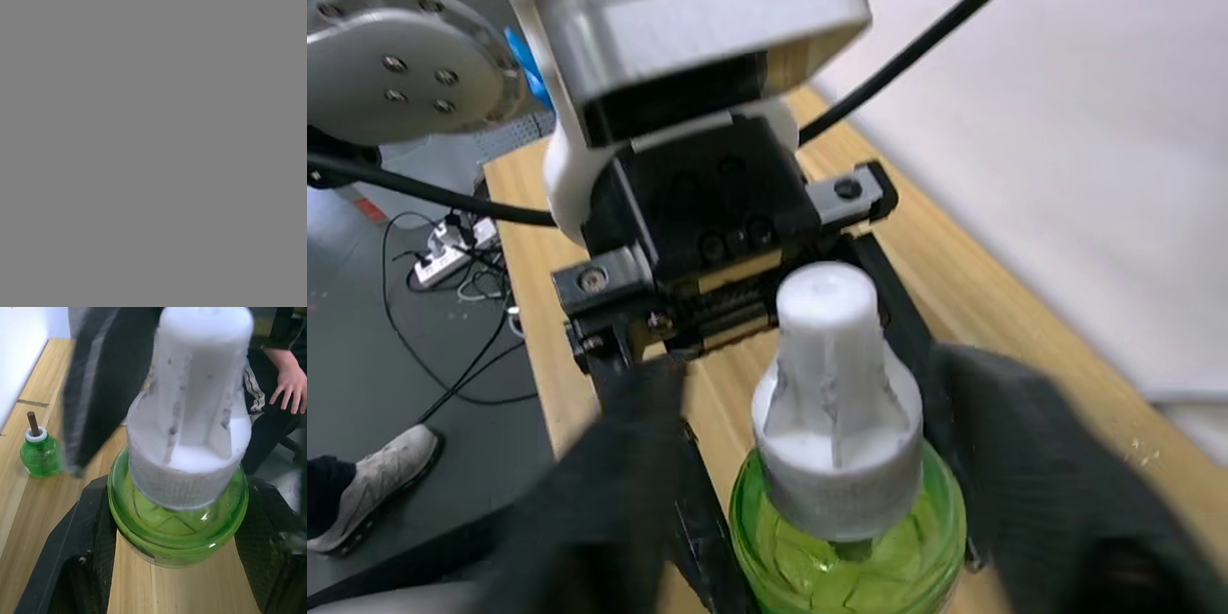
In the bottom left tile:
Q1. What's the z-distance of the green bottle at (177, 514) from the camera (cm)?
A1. 6.4cm

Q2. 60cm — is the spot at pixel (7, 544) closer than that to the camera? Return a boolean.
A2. true

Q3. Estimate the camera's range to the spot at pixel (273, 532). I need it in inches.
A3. 2.4in

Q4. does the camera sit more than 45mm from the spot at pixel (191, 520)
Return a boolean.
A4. true

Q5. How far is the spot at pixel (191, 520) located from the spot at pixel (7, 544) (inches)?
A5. 10.0in

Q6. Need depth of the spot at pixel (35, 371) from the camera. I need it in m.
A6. 0.457m

